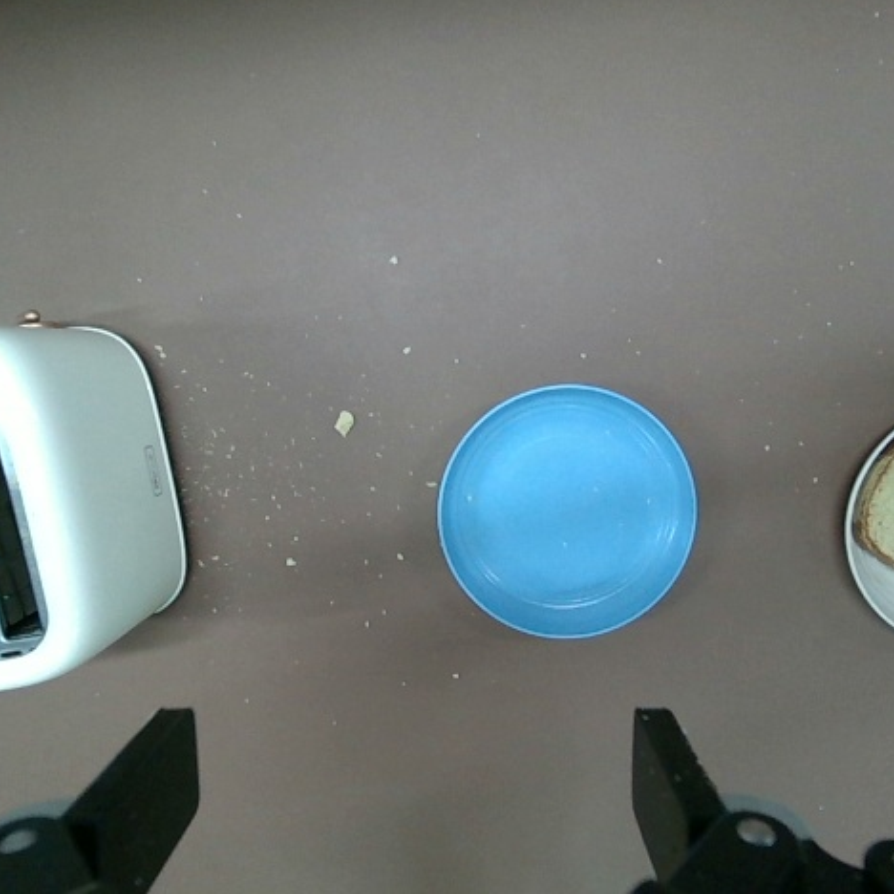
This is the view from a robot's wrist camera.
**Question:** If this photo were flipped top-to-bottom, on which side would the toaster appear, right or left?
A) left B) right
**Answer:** A

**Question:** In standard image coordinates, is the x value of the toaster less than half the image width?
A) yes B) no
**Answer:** A

